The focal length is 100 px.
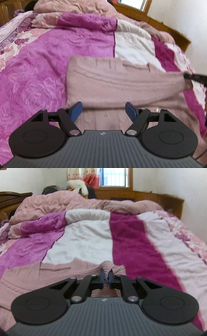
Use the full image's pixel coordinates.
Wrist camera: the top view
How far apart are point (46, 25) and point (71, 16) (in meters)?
0.192

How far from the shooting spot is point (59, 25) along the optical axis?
1.661 ft

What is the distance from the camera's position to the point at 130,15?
183.6 centimetres

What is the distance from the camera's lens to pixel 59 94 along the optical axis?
203 millimetres

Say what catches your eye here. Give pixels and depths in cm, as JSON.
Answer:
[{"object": "pink cardigan", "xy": [107, 118], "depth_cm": 18.8}, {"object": "sleeve", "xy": [129, 87], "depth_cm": 26.5}, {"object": "magenta quilt", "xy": [38, 77], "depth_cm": 21.9}]

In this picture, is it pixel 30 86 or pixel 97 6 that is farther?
pixel 97 6

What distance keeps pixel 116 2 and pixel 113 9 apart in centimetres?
152.4

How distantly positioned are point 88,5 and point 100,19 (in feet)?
1.179

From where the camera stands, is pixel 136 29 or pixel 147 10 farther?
pixel 147 10

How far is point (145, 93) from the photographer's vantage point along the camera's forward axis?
25.9cm

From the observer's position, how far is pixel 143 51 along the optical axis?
0.509 meters

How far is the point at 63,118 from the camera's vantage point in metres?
0.077

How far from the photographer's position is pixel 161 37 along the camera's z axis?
696mm

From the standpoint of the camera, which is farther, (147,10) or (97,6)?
(147,10)

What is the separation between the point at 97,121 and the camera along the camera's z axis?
178 mm

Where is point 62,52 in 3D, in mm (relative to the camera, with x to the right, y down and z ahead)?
(-150, -104, 317)

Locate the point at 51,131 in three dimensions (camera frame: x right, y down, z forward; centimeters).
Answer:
(-3.7, 3.6, 5.5)

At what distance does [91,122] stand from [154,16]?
3.128 meters
